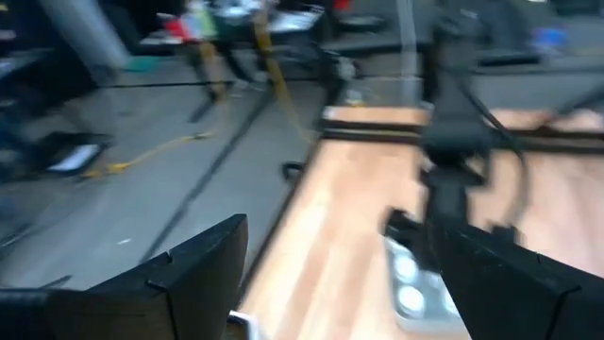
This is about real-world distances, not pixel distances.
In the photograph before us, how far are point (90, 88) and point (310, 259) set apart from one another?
4247 mm

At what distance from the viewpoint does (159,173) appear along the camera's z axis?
2576 mm

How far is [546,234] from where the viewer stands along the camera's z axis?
23.81 inches

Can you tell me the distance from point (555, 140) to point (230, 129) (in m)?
2.526

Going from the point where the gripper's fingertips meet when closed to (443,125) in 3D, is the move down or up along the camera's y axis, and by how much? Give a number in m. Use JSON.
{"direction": "up", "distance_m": 0.076}

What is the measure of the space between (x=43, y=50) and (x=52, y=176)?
1.374 meters

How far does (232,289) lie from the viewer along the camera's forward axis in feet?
0.299

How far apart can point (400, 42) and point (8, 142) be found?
3.298 meters

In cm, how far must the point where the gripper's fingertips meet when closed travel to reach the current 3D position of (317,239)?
62.9

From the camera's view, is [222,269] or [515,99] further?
[515,99]

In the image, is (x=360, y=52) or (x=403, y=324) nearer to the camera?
(x=403, y=324)

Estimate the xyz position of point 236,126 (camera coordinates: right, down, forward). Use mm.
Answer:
(-650, -447, 2904)

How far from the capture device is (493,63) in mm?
1000

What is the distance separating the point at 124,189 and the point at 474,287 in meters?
2.881

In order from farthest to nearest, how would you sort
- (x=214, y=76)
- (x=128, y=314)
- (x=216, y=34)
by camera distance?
(x=214, y=76) > (x=216, y=34) > (x=128, y=314)

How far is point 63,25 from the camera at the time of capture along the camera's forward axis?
3496 mm

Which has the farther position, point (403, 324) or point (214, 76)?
point (214, 76)

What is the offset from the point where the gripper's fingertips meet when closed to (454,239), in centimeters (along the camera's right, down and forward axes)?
(3.3, 0.0, -2.1)

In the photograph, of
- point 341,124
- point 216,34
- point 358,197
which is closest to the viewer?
point 358,197

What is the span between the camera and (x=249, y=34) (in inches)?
92.53

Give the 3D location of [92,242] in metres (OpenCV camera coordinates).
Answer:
(-1.490, 0.486, 2.128)

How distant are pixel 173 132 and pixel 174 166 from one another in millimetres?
601

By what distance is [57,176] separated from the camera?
2.821m

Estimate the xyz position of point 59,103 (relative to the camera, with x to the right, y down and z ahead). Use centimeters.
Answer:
(-258.2, -73.5, 318.7)

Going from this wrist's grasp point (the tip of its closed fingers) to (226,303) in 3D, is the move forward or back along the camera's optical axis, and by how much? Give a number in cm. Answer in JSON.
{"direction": "back", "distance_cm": 2.2}

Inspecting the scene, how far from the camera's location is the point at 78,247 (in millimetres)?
2116

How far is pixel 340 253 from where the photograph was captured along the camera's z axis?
682mm
